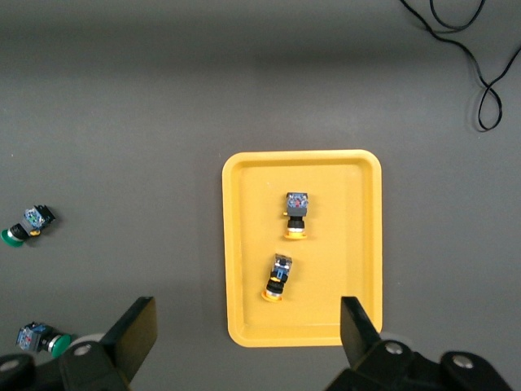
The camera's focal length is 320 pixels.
[INFO] the yellow tray at x=337, y=262 width, estimated: 26.6 centimeters
